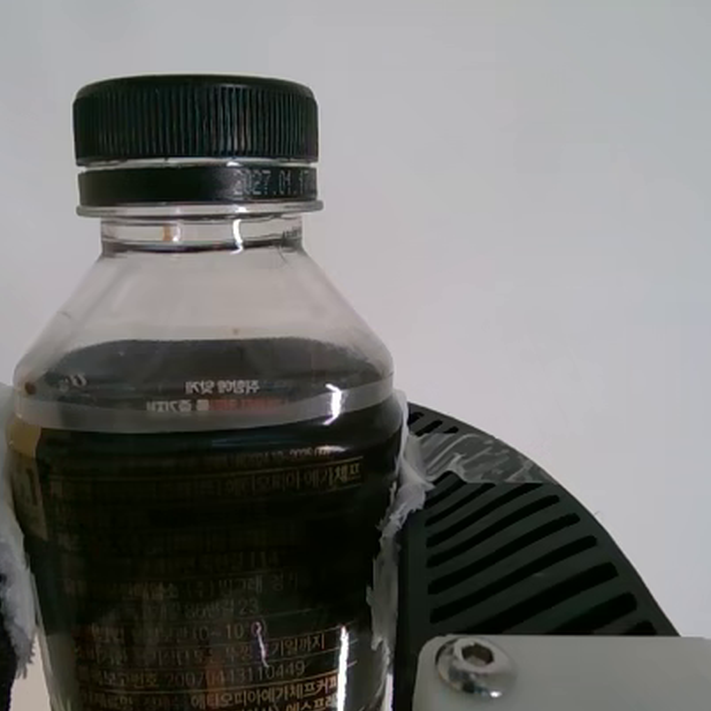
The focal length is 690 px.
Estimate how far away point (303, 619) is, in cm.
9.5
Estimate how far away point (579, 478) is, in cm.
72.8
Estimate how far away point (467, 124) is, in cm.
48.2
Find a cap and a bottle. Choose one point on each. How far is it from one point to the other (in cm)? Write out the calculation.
Cap: pixel (204, 137), depth ≈ 9.3 cm
Bottle: pixel (207, 420), depth ≈ 8.8 cm
Offset across the image ≈ 3.8 cm
Depth offset = 9.3 - 8.8 = 0.5 cm
Distance = sqrt(offset across the image^2 + depth offset^2) = sqrt(3.8^2 + 0.5^2) = 3.8 cm
